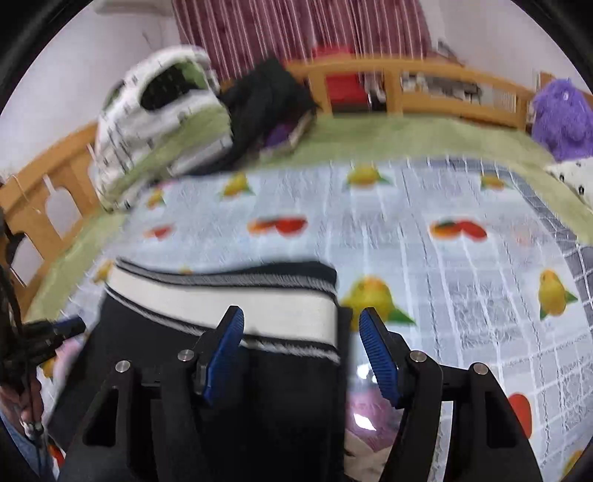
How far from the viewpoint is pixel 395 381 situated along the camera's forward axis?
0.06m

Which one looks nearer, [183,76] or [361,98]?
[183,76]

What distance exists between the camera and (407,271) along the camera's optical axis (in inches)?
8.80

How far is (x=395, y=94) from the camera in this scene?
0.64 m

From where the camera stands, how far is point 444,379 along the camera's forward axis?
0.198ft

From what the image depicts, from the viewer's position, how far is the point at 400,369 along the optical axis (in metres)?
0.07

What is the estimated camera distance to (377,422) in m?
0.13

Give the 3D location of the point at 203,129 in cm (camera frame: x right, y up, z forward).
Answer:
(-23.6, 29.8, 46.2)

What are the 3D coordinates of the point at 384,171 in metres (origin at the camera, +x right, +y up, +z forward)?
(0.144, 0.139, 0.358)

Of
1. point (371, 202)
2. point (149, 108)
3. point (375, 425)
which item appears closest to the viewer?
point (375, 425)

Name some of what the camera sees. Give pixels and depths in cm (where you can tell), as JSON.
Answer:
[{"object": "pants", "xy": [289, 389], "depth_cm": 10.9}, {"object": "waistband", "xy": [222, 296], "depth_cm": 16.5}, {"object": "wooden rail", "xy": [400, 77]}]

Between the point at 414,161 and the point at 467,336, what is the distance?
1.100 ft

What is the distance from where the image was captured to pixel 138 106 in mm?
402

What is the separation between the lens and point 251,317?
0.14 metres

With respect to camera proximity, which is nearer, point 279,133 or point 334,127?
point 279,133

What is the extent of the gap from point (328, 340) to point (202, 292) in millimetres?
112

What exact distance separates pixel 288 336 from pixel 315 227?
0.19 m

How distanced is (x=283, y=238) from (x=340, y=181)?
15.5cm
